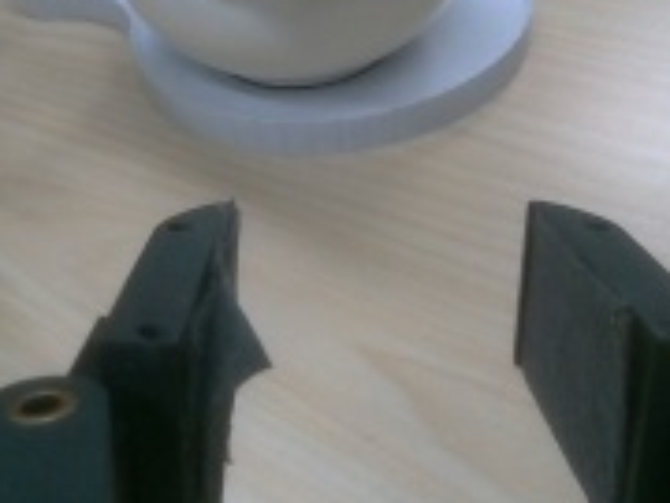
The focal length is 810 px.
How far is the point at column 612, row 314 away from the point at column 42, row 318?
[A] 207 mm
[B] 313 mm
[A]
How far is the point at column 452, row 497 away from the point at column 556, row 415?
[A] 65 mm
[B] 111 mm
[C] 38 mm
[B]
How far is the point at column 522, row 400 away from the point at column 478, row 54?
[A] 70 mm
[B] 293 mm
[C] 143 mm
[C]
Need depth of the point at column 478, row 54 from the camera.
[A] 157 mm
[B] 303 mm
[B]
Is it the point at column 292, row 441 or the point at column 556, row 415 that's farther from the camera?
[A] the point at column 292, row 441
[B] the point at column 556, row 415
[A]
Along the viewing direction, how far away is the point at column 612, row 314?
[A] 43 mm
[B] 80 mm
[B]
